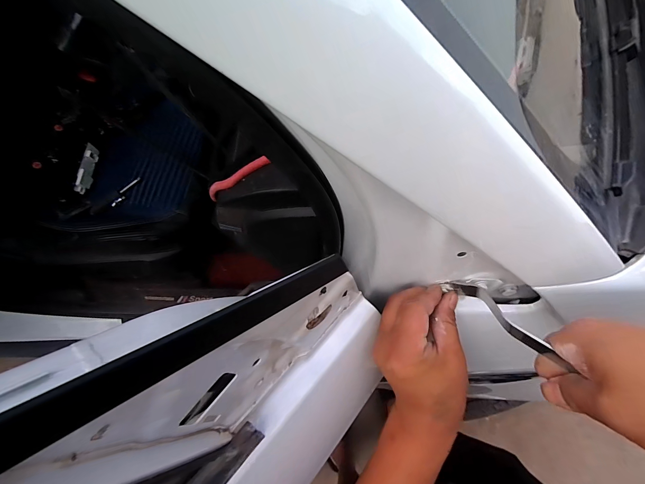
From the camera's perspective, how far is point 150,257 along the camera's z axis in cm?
63.3

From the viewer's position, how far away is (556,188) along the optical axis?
202mm

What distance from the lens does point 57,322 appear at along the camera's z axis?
59.3 centimetres

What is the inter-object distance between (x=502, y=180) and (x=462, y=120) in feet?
0.186

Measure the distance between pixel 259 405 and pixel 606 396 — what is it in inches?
9.02

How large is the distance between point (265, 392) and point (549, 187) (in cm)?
25.2

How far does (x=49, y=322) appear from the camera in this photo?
0.582 meters

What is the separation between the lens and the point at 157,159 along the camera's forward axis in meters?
0.702

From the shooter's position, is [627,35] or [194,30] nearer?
[194,30]

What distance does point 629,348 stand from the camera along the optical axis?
174mm

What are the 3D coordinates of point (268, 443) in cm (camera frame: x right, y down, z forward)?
(-4.4, 16.2, 24.5)

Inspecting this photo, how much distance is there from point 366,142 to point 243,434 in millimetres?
224

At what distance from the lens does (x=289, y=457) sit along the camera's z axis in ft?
0.890

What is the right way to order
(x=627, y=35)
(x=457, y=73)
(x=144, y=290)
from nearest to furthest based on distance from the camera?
1. (x=457, y=73)
2. (x=627, y=35)
3. (x=144, y=290)

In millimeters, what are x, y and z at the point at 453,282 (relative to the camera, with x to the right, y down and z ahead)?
(126, 39, 291)

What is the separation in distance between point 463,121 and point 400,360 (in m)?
0.185

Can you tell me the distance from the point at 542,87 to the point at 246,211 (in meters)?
0.707

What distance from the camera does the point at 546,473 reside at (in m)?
1.081

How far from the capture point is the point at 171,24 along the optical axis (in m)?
0.113

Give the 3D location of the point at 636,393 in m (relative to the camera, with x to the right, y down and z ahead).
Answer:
(0.176, 0.085, 0.169)

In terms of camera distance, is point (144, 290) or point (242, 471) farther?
point (144, 290)

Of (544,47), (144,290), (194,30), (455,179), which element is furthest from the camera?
(144,290)

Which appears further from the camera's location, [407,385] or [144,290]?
[144,290]
